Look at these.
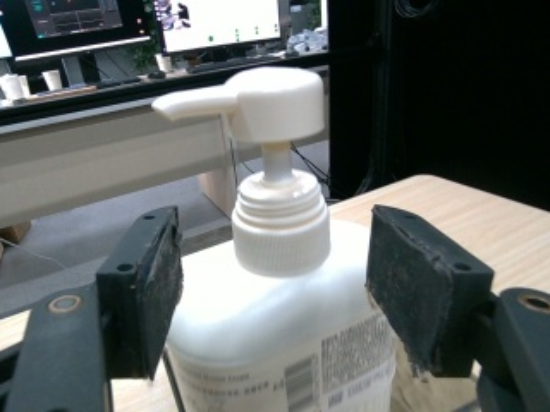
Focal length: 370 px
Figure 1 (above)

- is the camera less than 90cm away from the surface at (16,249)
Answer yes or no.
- No.
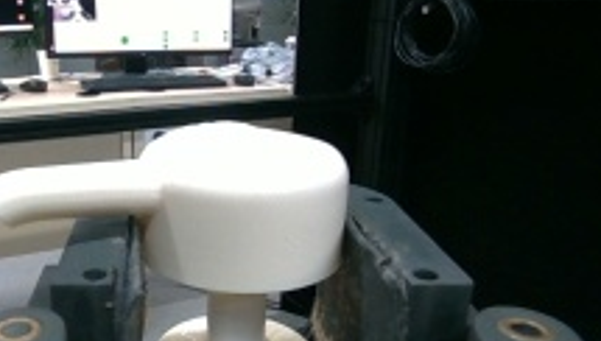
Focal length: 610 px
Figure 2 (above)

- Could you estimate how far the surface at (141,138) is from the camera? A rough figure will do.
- About 171cm.
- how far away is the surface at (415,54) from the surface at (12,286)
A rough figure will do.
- About 169cm.
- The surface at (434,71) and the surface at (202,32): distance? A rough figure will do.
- About 95cm.
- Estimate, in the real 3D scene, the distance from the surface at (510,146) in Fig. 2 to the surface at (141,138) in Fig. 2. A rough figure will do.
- About 95cm.
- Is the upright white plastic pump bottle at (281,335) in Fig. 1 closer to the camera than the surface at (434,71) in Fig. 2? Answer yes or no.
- Yes.
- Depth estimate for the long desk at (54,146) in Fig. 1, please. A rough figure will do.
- About 139cm.
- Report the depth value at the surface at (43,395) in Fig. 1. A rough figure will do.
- About 5cm.
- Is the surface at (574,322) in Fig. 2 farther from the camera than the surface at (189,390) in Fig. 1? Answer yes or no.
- Yes.
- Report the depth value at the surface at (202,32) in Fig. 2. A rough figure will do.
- About 205cm.
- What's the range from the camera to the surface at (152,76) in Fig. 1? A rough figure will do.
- About 170cm.
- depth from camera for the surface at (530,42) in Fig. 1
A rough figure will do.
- About 107cm.
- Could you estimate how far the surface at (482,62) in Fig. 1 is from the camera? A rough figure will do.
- About 119cm.
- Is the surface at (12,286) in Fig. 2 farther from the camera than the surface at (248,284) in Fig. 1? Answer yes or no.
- Yes.
